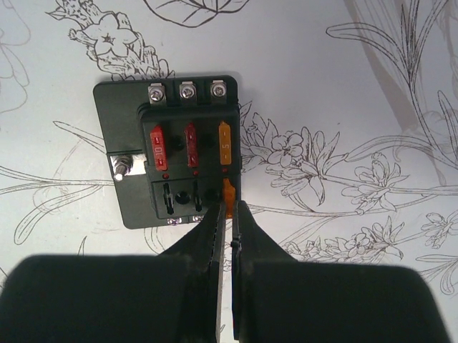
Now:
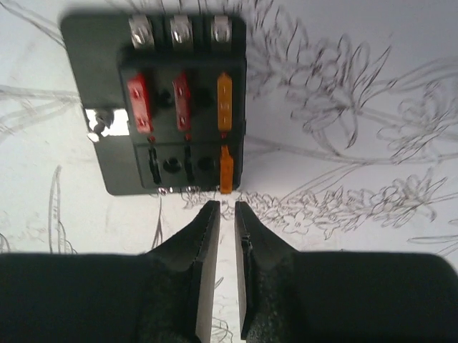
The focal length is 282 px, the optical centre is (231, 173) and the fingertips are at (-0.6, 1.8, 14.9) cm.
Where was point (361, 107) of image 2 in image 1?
[324, 174]
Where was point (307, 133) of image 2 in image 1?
[285, 197]
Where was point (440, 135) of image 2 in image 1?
[391, 190]
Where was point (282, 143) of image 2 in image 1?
[266, 205]
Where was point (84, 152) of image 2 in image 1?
[107, 223]
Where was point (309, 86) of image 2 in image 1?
[282, 163]
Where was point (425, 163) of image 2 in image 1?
[384, 212]
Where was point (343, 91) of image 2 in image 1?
[309, 164]
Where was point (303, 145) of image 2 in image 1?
[283, 206]
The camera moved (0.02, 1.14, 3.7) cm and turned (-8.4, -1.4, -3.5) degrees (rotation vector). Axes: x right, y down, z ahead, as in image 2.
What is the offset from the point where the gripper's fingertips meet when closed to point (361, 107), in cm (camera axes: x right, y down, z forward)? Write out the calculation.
In image 1: (324, 174)
Lens distortion: small
Corrected for the turn = (324, 174) rotated by (8.4, 1.4, 3.5) degrees = (334, 138)
Disparity in y = 138 - 107 = 31 px
Pixels from centre = 138 - 173 = -35 px
Depth = (focal length * move down - pixels from centre * move ahead) / disparity = (282 * 1.14 - (-35) * 3.7) / 31 = (321.48 - (-129.5)) / 31 = 450.98 / 31 = 14.5 cm
Right of the camera = (x - centre x) * depth / focal length = (361 - 231) * 14.5 / 282 = 6.7 cm
Down from the camera = (y - centre y) * depth / focal length = (107 - 173) * 14.5 / 282 = -3.4 cm
Offset = (right, down, depth) - fingertips = (6.7, -3.4, 14.5) - (-0.6, 1.8, 14.9) = (7.3, -5.2, -0.4) cm
Between the fingers? no
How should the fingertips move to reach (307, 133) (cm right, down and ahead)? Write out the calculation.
In image 1: (285, 197)
Lens distortion: small
Corrected for the turn = (285, 197) rotated by (8.4, 1.4, 3.5) degrees = (292, 159)
Disparity in y = 159 - 133 = 26 px
Pixels from centre = 159 - 173 = -14 px
Depth = (focal length * move down - pixels from centre * move ahead) / disparity = (282 * 1.14 - (-14) * 3.7) / 26 = (321.48 - (-51.8)) / 26 = 373.28 / 26 = 14.4 cm
Right of the camera = (x - centre x) * depth / focal length = (307 - 231) * 14.4 / 282 = 3.9 cm
Down from the camera = (y - centre y) * depth / focal length = (133 - 173) * 14.4 / 282 = -2.0 cm
Offset = (right, down, depth) - fingertips = (3.9, -2.0, 14.4) - (-0.6, 1.8, 14.9) = (4.5, -3.8, -0.5) cm
Between the fingers? no
